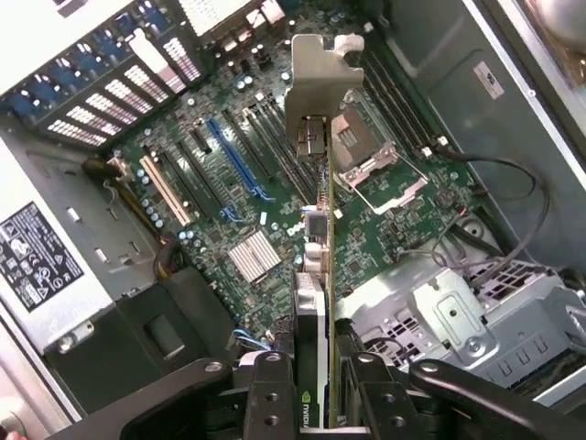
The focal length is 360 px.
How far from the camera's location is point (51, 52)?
24.7 cm

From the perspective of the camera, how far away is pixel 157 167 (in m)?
0.394

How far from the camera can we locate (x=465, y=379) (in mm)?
94

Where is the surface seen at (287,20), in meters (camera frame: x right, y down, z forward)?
(-0.005, -0.222, 0.389)

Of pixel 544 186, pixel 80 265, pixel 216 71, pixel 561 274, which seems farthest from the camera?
pixel 216 71

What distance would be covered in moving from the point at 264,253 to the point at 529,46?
287mm

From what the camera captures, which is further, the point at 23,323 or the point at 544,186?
the point at 544,186

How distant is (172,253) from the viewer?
1.115 feet

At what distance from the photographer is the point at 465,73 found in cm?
30.6

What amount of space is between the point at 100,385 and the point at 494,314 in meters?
0.330

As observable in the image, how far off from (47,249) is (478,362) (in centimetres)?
36.6

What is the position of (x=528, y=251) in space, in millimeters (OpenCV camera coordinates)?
(258, 30, 389)

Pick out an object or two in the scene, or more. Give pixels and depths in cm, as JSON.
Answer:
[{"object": "gpu", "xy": [316, 274], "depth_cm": 15.3}, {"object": "motherboard", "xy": [246, 197], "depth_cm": 39.7}, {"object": "drive cage", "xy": [459, 320], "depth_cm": 31.9}]

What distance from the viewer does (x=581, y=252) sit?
0.309 m

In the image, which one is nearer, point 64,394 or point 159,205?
point 64,394

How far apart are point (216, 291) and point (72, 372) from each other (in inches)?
6.49

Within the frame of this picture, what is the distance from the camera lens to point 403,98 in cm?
39.0

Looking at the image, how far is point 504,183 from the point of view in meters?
0.351
